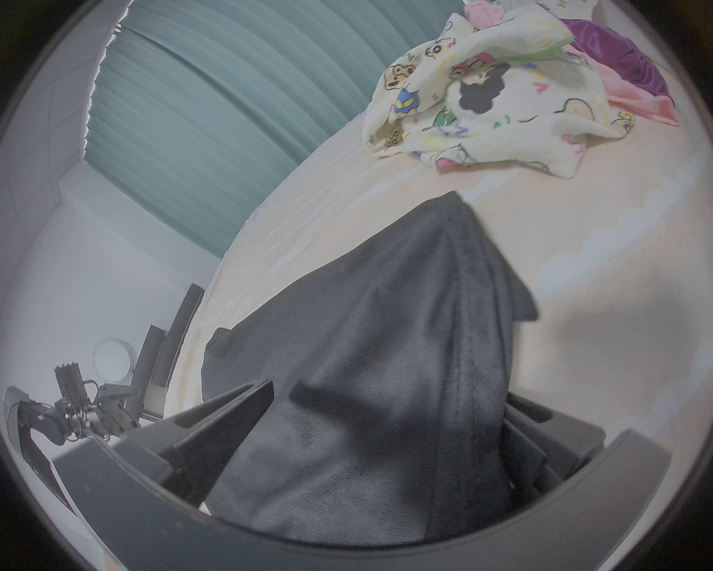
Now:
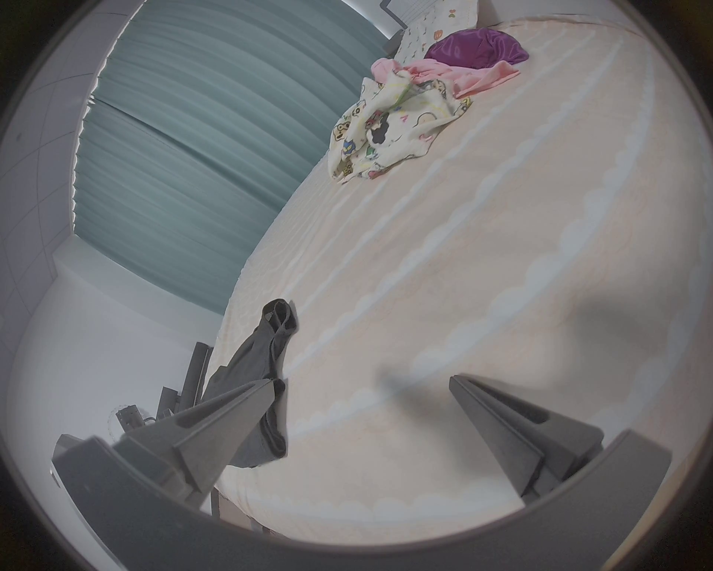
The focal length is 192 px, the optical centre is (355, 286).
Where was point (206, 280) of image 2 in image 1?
[213, 224]
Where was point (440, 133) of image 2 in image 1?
[589, 149]
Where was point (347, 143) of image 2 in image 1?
[405, 95]
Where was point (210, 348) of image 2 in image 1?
[201, 295]
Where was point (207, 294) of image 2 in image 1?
[212, 238]
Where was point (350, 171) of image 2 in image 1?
[397, 141]
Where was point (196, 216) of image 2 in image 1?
[210, 155]
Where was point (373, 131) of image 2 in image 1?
[466, 86]
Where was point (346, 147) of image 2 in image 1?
[402, 102]
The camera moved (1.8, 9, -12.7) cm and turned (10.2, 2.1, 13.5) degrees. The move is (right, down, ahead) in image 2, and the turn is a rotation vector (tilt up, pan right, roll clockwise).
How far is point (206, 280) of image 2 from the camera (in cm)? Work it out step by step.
In image 1: (213, 224)
Lens distortion: too large to triangulate
Estimated depth: about 190.8 cm
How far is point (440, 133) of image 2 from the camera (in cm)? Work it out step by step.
In image 1: (589, 149)
Lens distortion: too large to triangulate
Estimated depth: about 20.4 cm
